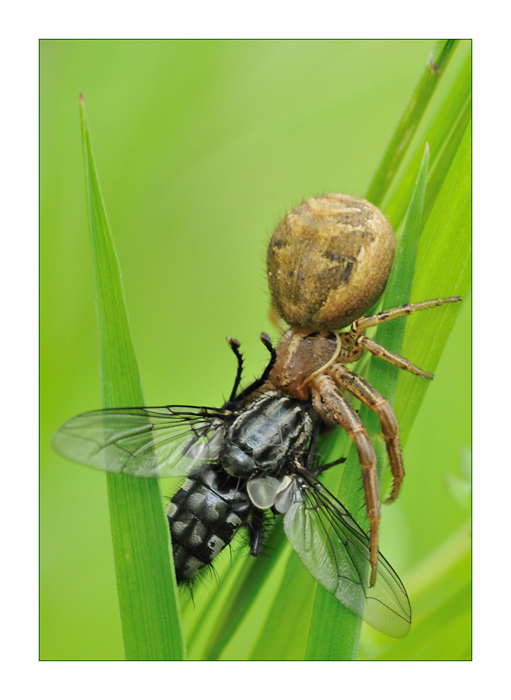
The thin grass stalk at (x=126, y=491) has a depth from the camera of 1 in.
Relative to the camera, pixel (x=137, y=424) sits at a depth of 1 in.
